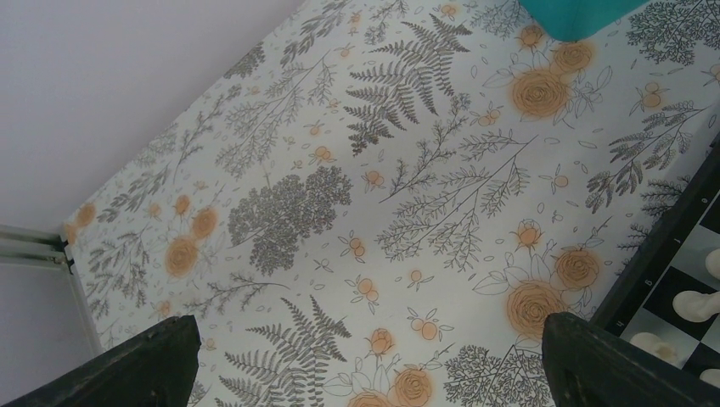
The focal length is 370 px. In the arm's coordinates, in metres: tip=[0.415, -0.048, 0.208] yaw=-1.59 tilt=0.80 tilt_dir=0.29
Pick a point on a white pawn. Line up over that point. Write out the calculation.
White pawn: pixel (696, 305)
Where the gripper would land: (449, 326)
Offset right in the image ≈ 0.147 m
Offset up in the image ≈ 0.011 m
Image right, in the arm's axes = (cos(yaw), sin(yaw)) = (cos(-1.59), sin(-1.59)) = (-0.019, -1.000)
Image up, in the arm's axes = (-sin(yaw), cos(yaw)) = (1.000, -0.019)
Move = offset right * image right + offset up * image up = 0.147 * (-0.019, -1.000) + 0.011 * (1.000, -0.019) = (0.008, -0.147) m
Goal = tip + move = (0.415, -0.048) + (0.008, -0.147) = (0.423, -0.195) m
Distance to move = sqrt(0.008^2 + (-0.147)^2) = 0.147 m
Lined up already (within 0.02 m)? 0.147 >= 0.02, so no
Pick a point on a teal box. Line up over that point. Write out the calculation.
Teal box: pixel (570, 19)
Where the gripper would land: (449, 326)
Offset right in the image ≈ 0.115 m
Offset up in the image ≈ 0.225 m
Image right, in the arm's axes = (cos(yaw), sin(yaw)) = (cos(-1.59), sin(-1.59)) = (-0.019, -1.000)
Image up, in the arm's axes = (-sin(yaw), cos(yaw)) = (1.000, -0.019)
Move = offset right * image right + offset up * image up = 0.115 * (-0.019, -1.000) + 0.225 * (1.000, -0.019) = (0.223, -0.119) m
Goal = tip + move = (0.415, -0.048) + (0.223, -0.119) = (0.638, -0.167) m
Distance to move = sqrt(0.223^2 + (-0.119)^2) = 0.253 m
Lined up already (within 0.02 m)? 0.253 >= 0.02, so no
